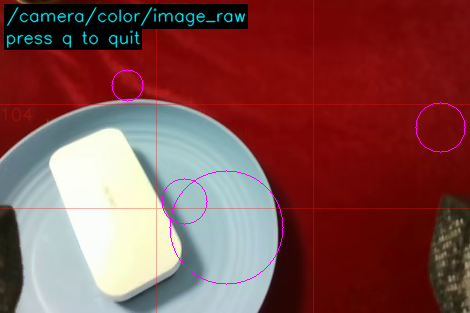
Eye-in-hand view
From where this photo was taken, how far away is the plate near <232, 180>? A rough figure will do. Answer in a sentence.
From the viewpoint of this photo, the plate near <232, 180> is 41 cm away.
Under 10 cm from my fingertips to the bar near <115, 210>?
no
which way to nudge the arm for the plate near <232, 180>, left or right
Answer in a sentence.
The lateral correction needed for the plate near <232, 180> is to the right.
